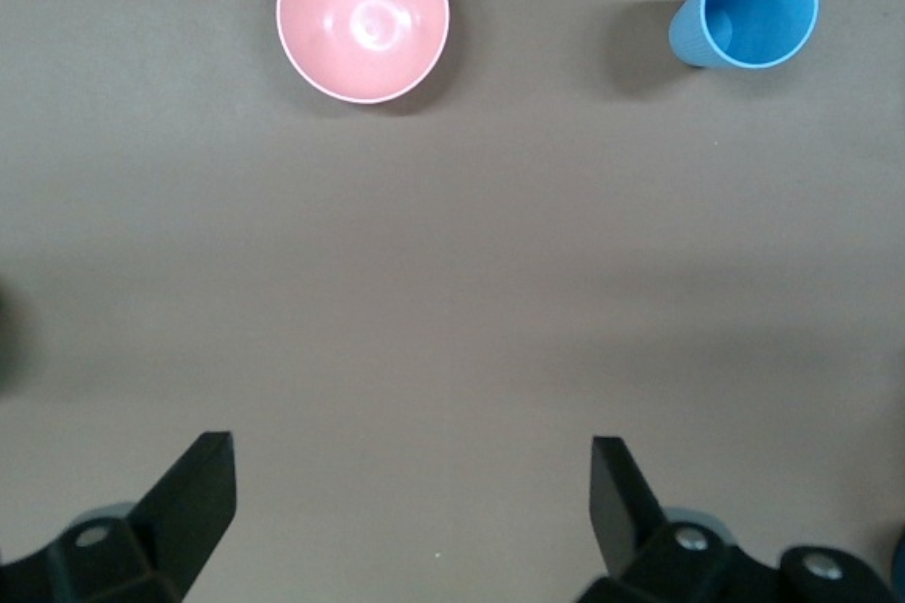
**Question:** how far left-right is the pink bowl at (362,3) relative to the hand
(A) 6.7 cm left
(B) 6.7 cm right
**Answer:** A

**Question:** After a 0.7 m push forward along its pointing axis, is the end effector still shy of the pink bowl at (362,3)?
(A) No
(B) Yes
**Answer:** A

